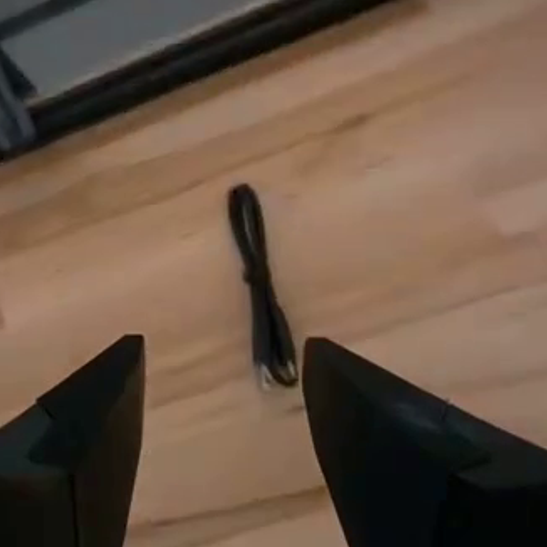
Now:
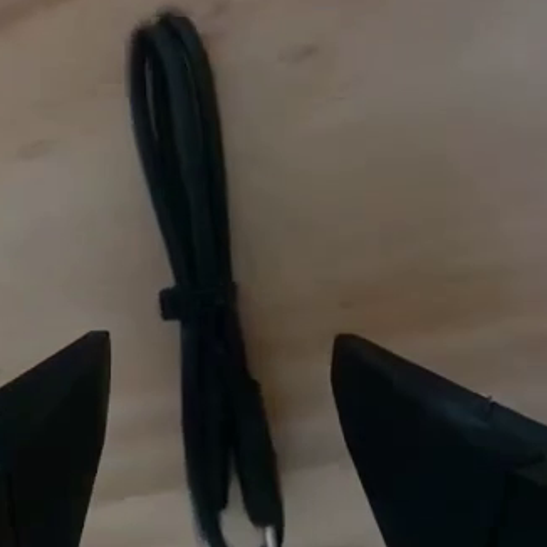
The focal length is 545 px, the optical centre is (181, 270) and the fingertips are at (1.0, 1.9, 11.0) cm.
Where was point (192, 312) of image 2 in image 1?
[255, 283]
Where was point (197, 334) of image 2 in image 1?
[256, 287]
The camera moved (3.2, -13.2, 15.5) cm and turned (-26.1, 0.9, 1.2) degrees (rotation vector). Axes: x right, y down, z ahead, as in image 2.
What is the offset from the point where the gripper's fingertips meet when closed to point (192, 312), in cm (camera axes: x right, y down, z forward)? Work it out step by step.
In image 1: (255, 283)
Lens distortion: small
With the camera's turn undone = (255, 283) rotated by (26.1, -0.9, -1.2) degrees = (251, 17)
Parallax in y = 17 - 312 = -295 px
Pixels from centre = 17 - 270 = -253 px
Depth = (focal length * move down - pixels from centre * move ahead) / parallax = (545 * (-13.2) - (-253) * 15.5) / (-295) = (-7194 - (-3921.5)) / (-295) = -3272.5 / (-295) = 11.1 cm
Right of the camera = (x - centre x) * depth / focal length = (192 - 181) * 11.1 / 545 = 0.2 cm
Down from the camera = (y - centre y) * depth / focal length = (312 - 270) * 11.1 / 545 = 0.9 cm
From the fingertips = (right, down, depth) - fingertips = (0.2, 0.9, 11.1) - (1.0, 1.9, 11.0) = (-0.8, -1.0, 0.1) cm
Between the fingers? yes
